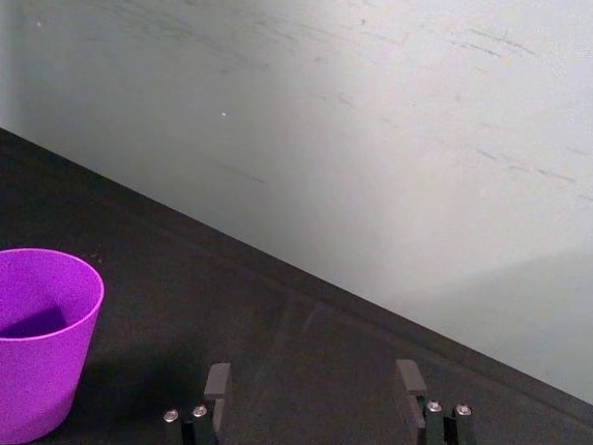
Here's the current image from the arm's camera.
<question>How far off is the point at (54, 236) from whoever took this picture?</question>
<answer>34.9 centimeters</answer>
<question>Is the point at (68, 30) more than 150 centimeters from where the picture was taken?</question>
<answer>No</answer>
<question>Estimate the true distance between the point at (116, 166) and the point at (186, 122).</question>
<answer>19.5 centimeters</answer>
<question>Determine whether the point at (421, 64) is located at a distance greater than 100 centimeters from the camera.</question>
<answer>No</answer>
<question>does the point at (186, 122) exceed 40 centimeters in distance from the camera</question>
<answer>Yes</answer>
<question>camera to the point at (22, 424) distance pls</question>
<answer>19.1 centimeters</answer>
<question>Find the depth of the point at (284, 442).</question>
<answer>26.3 centimeters</answer>
<question>Does the point at (116, 166) fall at a range of less than 200 centimeters from the camera?</question>
<answer>Yes</answer>
